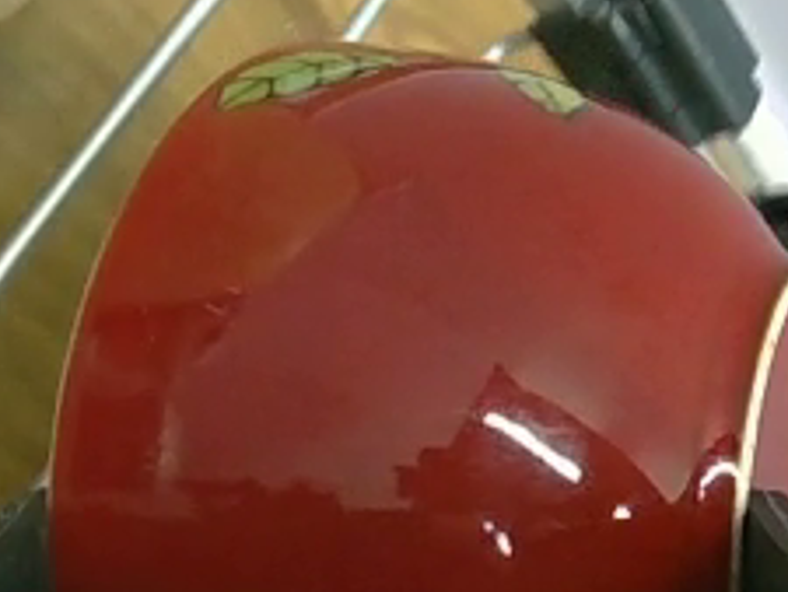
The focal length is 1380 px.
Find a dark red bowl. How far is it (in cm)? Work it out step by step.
Location: (415, 478)
Edge pixels: (55, 452), (736, 537)
Apparent size = √((736 - 55)² + (537 - 452)²) = 686 px
True size ≈ 6.6 cm
Distance from the camera = focal length · true size / apparent size = 1380 · 6.6 / 686 = 13.3 cm
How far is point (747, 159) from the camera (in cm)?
39.5
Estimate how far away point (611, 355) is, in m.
0.132
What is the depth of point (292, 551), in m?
0.124
